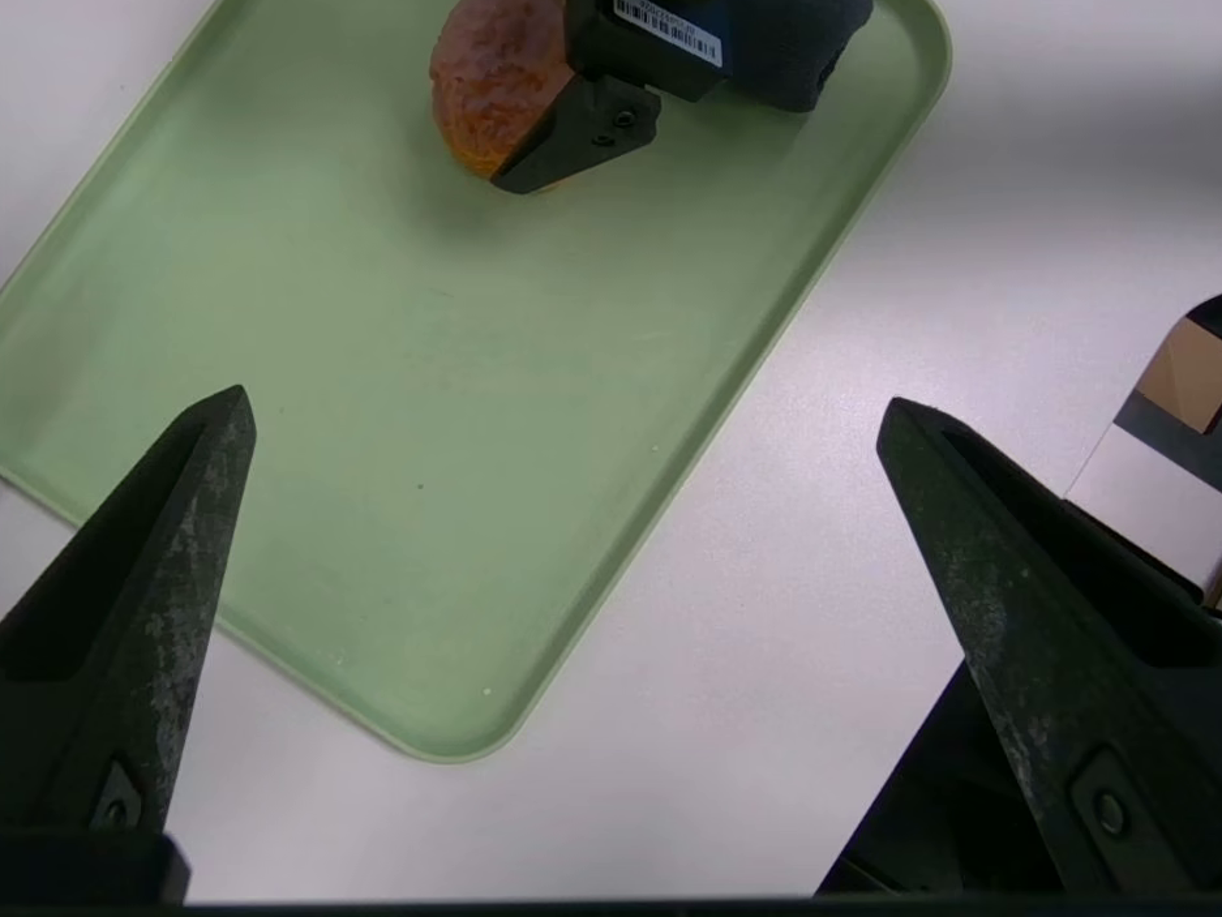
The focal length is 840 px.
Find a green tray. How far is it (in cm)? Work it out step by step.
Position in the image: (491, 347)
Endpoints: (184, 48), (723, 413)
Size in pixels = sqrt((723 - 184)^2 + (413 - 48)^2) = 651 px
Physical size: about 27.4 cm
Depth = focal length * physical size / size in pixels = 840 * 27.4 / 651 = 35.4 cm
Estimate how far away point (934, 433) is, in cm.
11.0
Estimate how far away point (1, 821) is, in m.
0.062
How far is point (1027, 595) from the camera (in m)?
0.088
